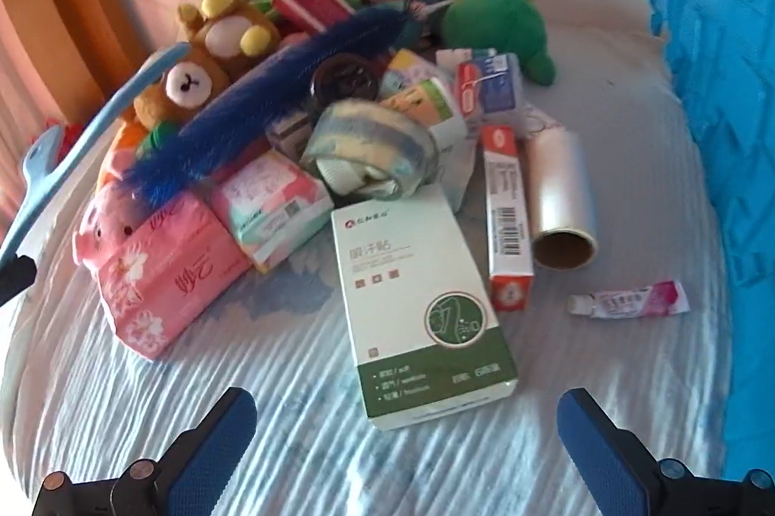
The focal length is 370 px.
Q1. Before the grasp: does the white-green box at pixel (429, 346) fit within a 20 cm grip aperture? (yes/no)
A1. yes

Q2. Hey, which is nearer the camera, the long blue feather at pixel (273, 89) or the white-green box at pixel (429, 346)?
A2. white-green box

